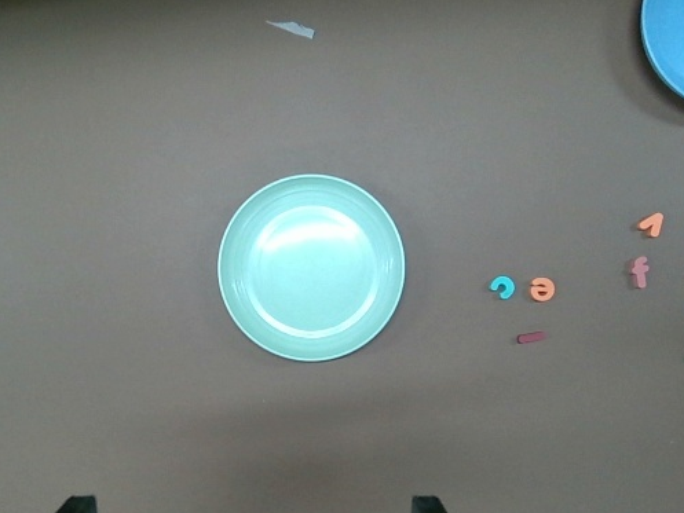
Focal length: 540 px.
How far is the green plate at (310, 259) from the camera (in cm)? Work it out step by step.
Physical size ≈ 19.7 cm
Opposite edges: (311, 175), (311, 361)
Apparent size = 361 - 175 = 186 px
Depth = focal length × physical size / apparent size = 540 × 19.7 / 186 = 57.2 cm
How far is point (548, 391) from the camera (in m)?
0.580
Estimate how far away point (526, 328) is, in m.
0.579
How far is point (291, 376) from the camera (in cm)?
59.5
